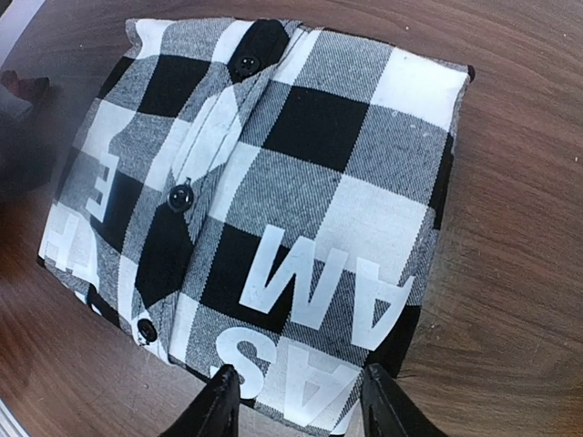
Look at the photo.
Q1. I'd like to know the vertical offset, gripper frame, from my fingers' line to the check cloth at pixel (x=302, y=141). Give it in centimetres. Reply in plain English.
A1. The gripper-frame vertical offset from the gripper line to the check cloth comes out to 6.4 cm up.

Q2. gripper pushed 10 cm where it points... still short of the check cloth? Write 1 for yes and 0 for no.
A2. 0

Q3. left/right distance from the fingertips to the check cloth
Give it in centimetres. Reply in plain English.
A3. The left-right offset of the check cloth with respect to the end effector is 0.1 cm right.

